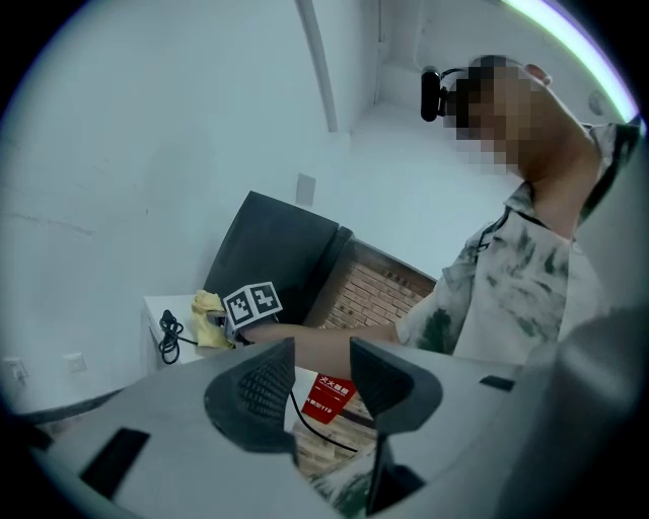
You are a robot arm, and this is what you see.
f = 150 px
the point at (334, 246)/the point at (364, 255) closer to camera ... point at (334, 246)
the point at (372, 245) distance from the point at (334, 246) (mm) ... 817
the point at (372, 245) camera distance (mm) ... 1115
depth at the point at (250, 130) (mm) ... 531
estimated 3D distance, the point at (274, 316) to the point at (367, 208) (mm) ... 1115
the point at (274, 316) observed depth (mm) ... 274
the point at (367, 208) depth estimate (mm) ... 1165
